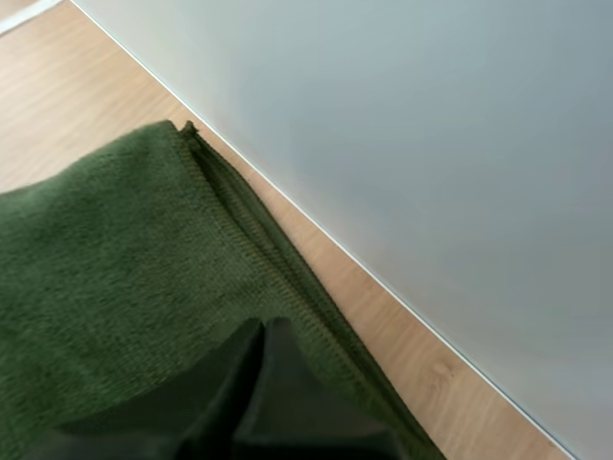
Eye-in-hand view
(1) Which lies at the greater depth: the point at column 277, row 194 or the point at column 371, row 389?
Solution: Checking the point at column 277, row 194 against the point at column 371, row 389, the farther from the camera turns out to be the point at column 277, row 194.
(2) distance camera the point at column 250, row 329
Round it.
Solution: The picture puts the point at column 250, row 329 at a depth of 10 centimetres.
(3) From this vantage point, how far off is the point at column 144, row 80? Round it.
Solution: The depth at the point at column 144, row 80 is 22 centimetres.
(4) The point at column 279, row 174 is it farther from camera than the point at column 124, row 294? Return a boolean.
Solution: true
